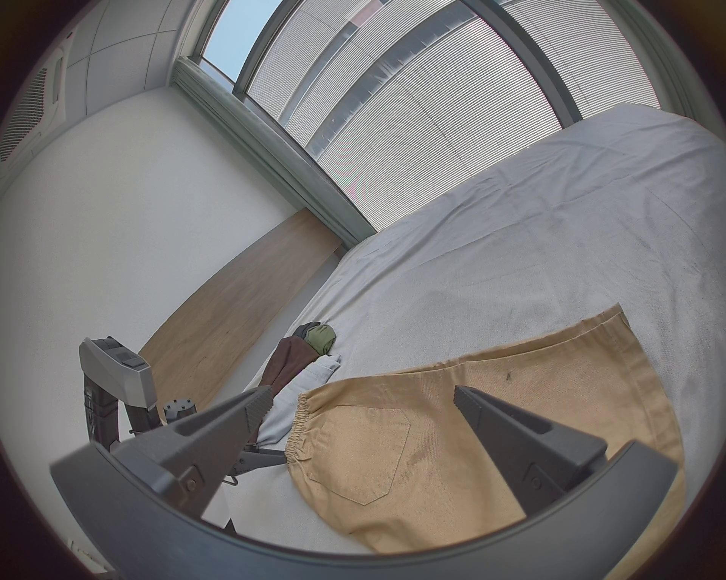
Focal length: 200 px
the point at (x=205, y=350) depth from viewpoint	28.5 in.
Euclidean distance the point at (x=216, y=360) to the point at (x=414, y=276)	36.0 in.
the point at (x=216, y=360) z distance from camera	29.1 in.
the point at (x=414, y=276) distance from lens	19.3 in.
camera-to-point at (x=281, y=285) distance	42.2 in.
